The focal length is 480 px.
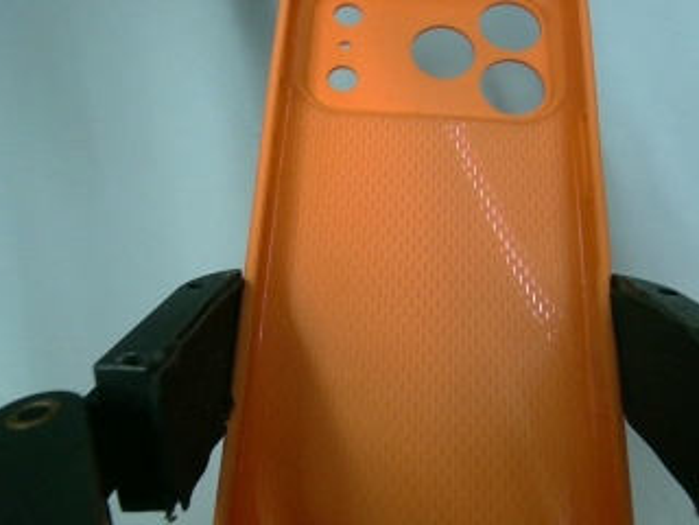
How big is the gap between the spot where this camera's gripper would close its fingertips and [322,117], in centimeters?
4.8

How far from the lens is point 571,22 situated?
115 mm

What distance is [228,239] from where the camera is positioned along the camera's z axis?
17.4cm

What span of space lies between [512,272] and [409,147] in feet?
0.125

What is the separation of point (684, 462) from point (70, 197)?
19.8 cm

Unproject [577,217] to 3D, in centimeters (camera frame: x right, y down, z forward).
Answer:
(5.0, -1.0, 10.1)

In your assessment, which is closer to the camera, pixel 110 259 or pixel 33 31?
pixel 110 259

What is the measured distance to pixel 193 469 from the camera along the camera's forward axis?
0.074 meters

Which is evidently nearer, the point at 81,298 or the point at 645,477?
the point at 645,477

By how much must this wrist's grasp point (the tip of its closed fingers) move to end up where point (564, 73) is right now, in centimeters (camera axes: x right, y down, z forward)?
(3.9, -5.4, 0.4)

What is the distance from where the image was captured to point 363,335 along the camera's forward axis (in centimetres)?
9.6

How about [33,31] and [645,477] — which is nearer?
[645,477]

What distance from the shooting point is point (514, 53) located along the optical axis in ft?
0.393

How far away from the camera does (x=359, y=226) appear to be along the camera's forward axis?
0.344 feet

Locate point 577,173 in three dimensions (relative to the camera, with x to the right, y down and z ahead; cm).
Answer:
(5.2, -2.0, 10.4)

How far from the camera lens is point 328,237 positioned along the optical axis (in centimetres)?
10.4

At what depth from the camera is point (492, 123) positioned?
113 millimetres

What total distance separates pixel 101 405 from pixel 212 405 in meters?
0.020

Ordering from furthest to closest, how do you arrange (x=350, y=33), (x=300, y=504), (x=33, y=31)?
1. (x=33, y=31)
2. (x=350, y=33)
3. (x=300, y=504)

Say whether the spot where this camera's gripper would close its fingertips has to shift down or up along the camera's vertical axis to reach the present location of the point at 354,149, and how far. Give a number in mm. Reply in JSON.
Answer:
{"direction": "up", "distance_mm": 33}

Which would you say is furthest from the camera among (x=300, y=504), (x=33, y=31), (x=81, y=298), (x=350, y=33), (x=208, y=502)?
(x=33, y=31)

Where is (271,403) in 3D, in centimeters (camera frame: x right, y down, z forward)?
(-1.5, 2.7, 9.3)

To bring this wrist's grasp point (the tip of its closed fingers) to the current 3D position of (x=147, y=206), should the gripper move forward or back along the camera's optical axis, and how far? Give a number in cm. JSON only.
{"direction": "forward", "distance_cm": 6.7}

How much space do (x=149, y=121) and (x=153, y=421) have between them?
154 mm

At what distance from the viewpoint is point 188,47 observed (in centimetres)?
19.5

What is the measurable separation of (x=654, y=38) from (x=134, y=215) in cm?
21.8

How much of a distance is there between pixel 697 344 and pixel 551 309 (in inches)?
1.16
